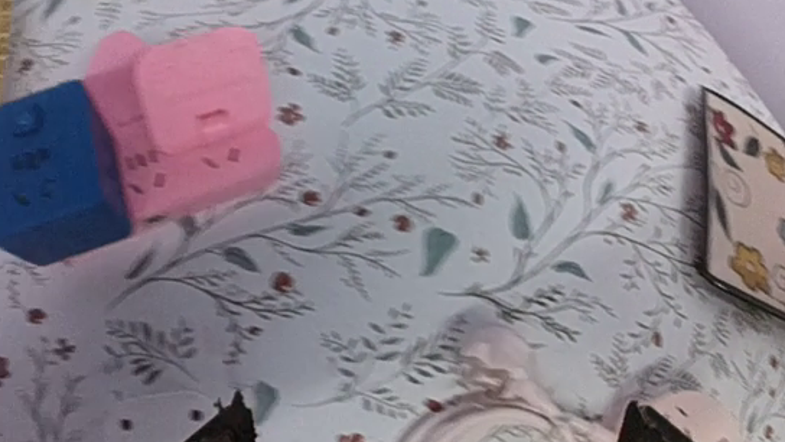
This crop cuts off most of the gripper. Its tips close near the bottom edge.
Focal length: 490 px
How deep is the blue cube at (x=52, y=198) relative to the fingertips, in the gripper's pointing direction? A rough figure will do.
7 cm
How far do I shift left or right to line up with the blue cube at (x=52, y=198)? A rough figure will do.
left by 15 cm
